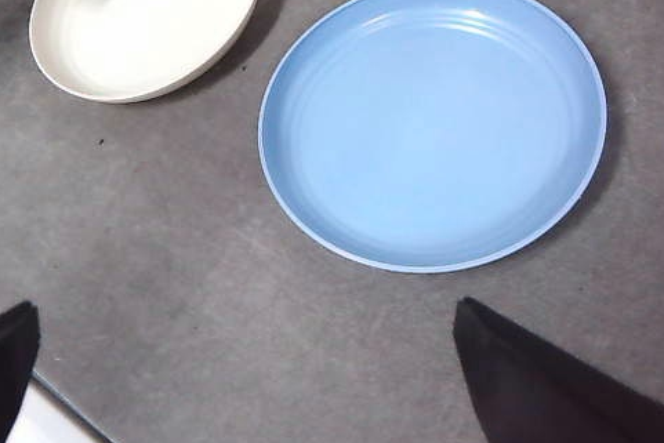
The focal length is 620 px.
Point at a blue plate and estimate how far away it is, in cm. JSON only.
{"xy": [431, 131], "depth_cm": 38.9}
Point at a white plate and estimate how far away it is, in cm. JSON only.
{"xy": [120, 37], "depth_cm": 50.7}
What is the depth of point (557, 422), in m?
0.089
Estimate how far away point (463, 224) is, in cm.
36.0
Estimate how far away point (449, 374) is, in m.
0.332
